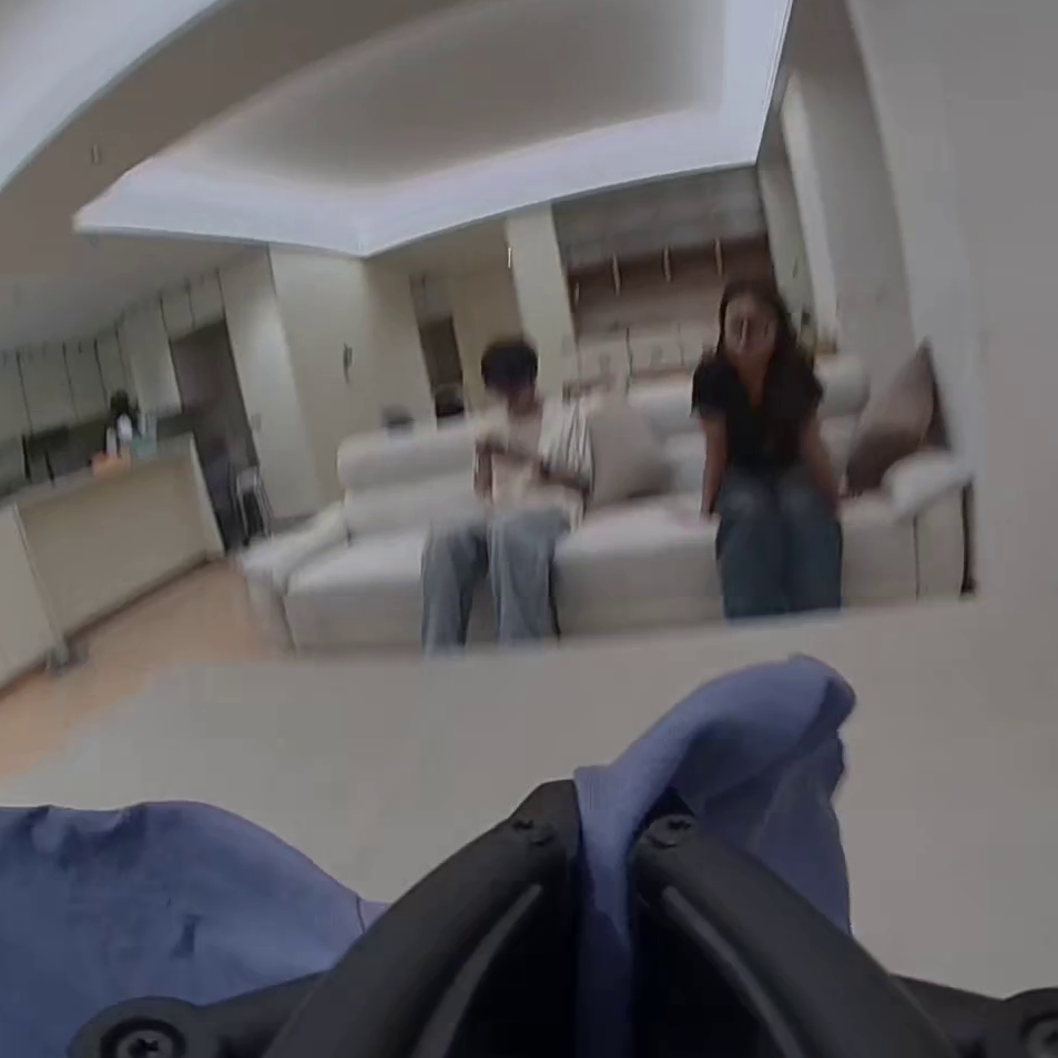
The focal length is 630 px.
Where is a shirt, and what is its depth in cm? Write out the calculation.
Pixel: (763, 428)
Opposite edges: (694, 412), (809, 417)
Size in pixels = sqrt((809 - 694)^2 + (417 - 412)^2) = 115 px
Real size: about 34.9 cm
Depth = focal length * real size / size in pixels = 630 * 34.9 / 115 = 191.2 cm
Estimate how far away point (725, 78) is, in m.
3.593
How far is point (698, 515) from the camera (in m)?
2.069
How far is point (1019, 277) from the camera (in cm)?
133.9
